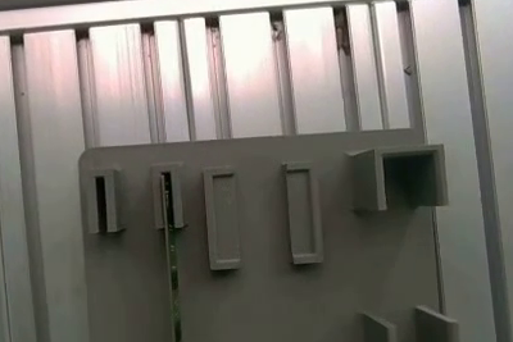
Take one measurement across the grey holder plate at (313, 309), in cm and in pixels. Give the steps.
Physical size ≈ 20.5 cm
Opposite edges: (90, 323), (437, 299)
Size in the image = √((437 − 90)² + (323 − 299)²) = 348 px
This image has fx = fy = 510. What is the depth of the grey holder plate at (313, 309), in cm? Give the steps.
Depth = focal length × physical size ÷ size in the image = 510 × 20.5 ÷ 348 = 30.0 cm
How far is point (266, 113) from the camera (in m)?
0.31
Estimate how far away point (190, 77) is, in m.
0.31
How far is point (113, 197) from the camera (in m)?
0.28
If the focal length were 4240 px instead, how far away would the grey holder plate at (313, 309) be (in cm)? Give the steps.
Depth = focal length × physical size ÷ size in the image = 4240 × 20.5 ÷ 348 = 249.8 cm
